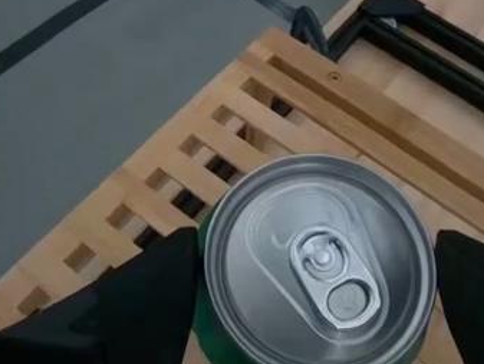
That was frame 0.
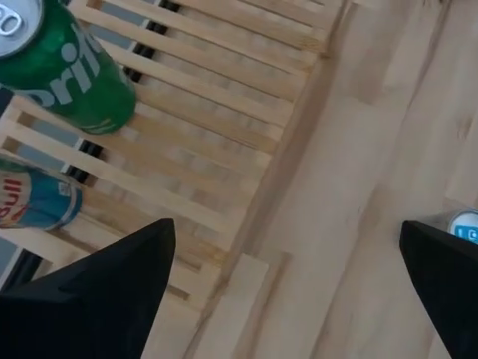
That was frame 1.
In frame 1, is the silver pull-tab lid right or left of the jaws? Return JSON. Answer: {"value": "left"}
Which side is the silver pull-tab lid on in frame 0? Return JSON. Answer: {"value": "right"}
